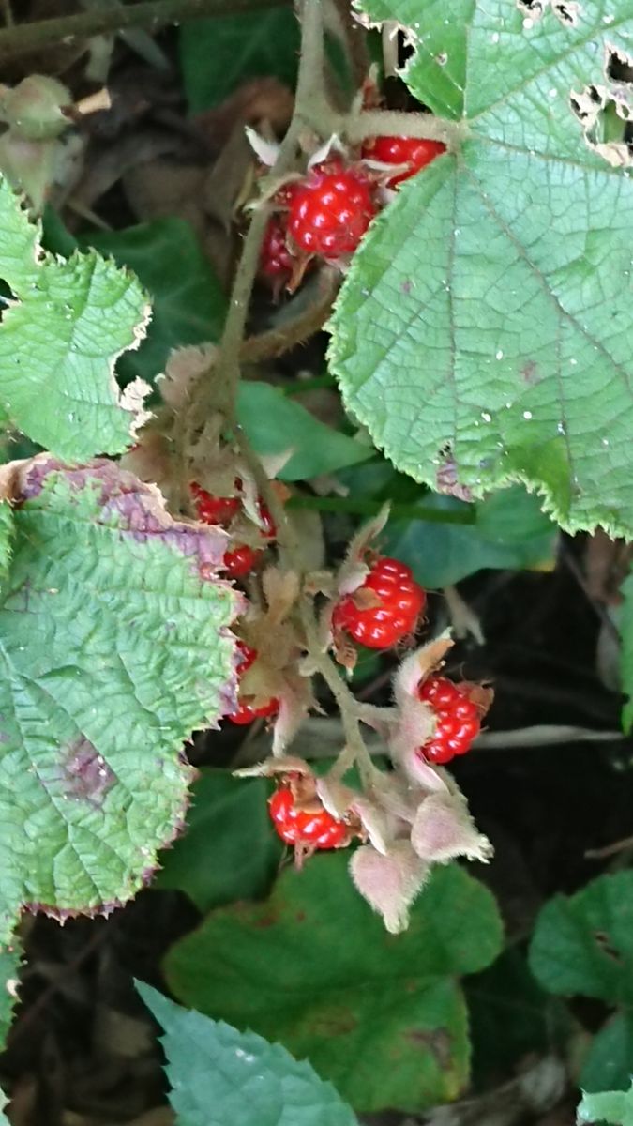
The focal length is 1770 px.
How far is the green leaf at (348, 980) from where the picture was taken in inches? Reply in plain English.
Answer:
The depth at the green leaf at (348, 980) is 10.7 inches.
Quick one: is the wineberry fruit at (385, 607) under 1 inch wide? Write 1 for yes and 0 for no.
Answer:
1
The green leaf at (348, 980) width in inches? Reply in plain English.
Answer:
The width across the green leaf at (348, 980) works out to 1.8 inches.
